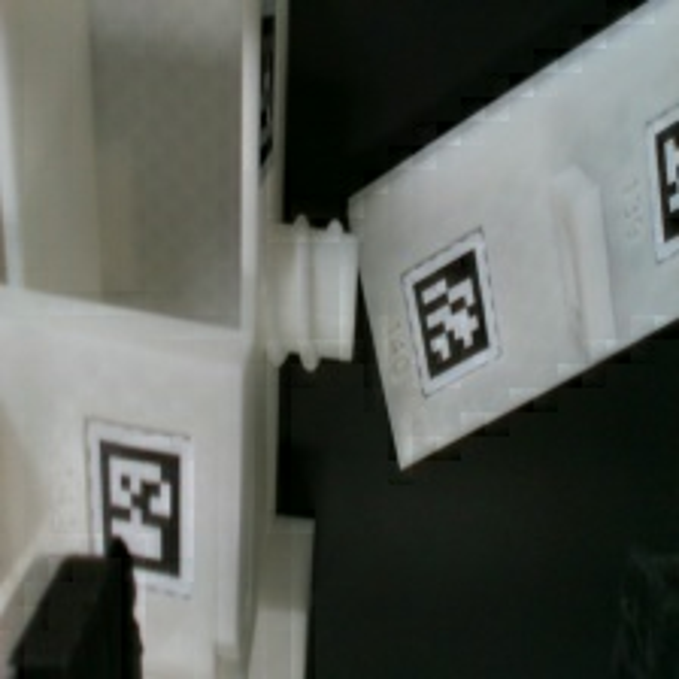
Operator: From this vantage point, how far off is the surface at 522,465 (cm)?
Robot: 17.7cm
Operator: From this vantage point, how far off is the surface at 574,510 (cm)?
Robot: 18.0cm
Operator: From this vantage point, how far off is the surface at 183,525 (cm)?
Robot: 11.9cm
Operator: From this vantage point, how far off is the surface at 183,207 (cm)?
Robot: 15.9cm
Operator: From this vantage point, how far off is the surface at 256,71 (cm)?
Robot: 10.9cm
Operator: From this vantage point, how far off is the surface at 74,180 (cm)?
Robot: 14.6cm
